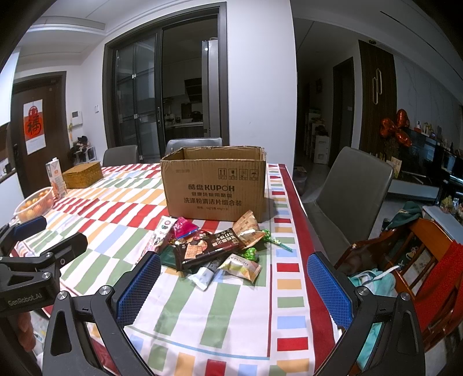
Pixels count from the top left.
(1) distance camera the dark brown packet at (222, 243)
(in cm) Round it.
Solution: It's roughly 30cm from the lens.
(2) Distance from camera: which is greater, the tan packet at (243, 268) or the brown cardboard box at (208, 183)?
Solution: The brown cardboard box sits farther back.
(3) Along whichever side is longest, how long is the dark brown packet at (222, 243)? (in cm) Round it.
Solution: Roughly 12cm at its longest.
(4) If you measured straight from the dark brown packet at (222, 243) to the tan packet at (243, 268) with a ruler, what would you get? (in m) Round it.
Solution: Roughly 0.06m in a straight line.
